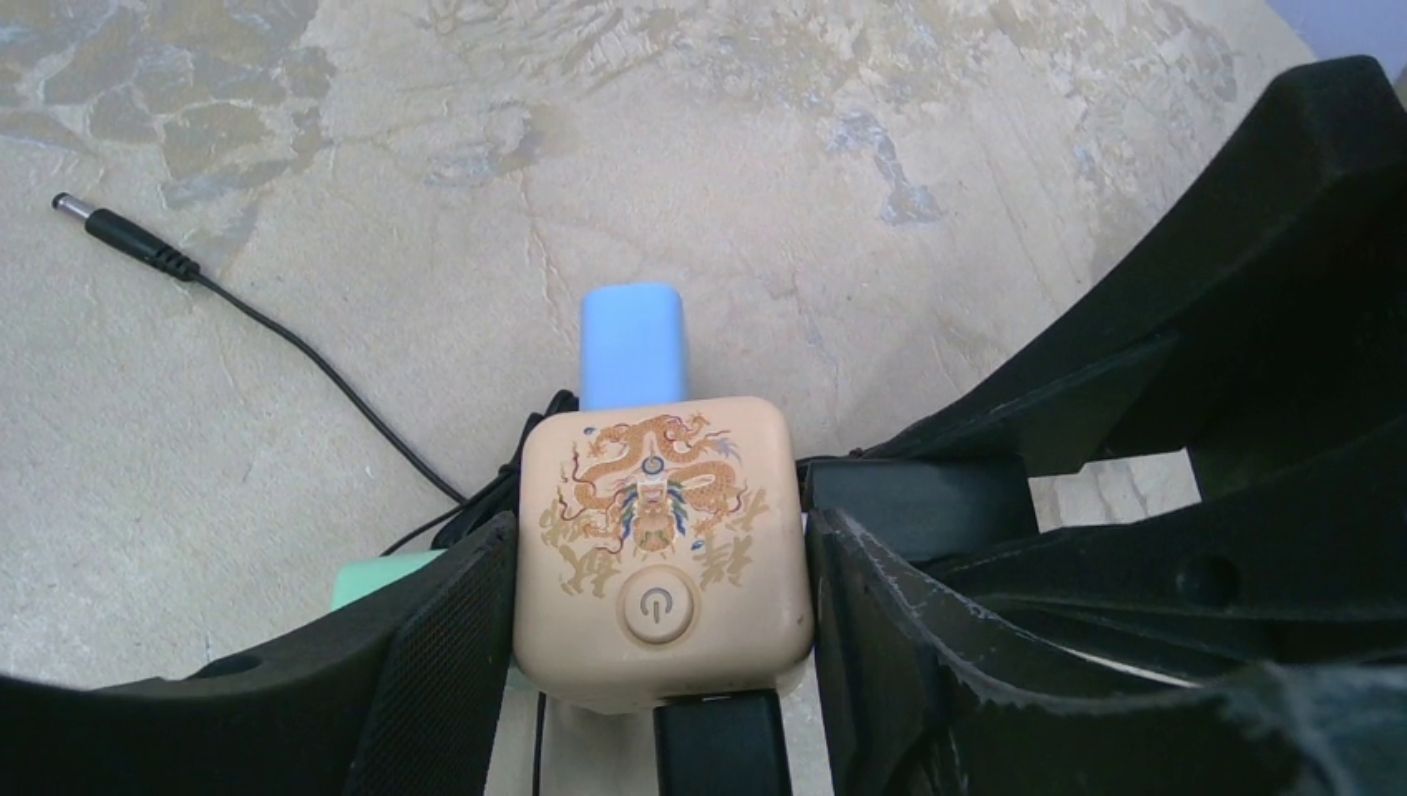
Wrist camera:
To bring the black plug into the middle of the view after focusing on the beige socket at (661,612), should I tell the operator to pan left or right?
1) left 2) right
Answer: 1)
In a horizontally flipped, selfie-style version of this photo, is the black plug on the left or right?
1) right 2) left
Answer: 1)
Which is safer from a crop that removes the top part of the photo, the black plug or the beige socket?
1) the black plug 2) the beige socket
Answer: 2)
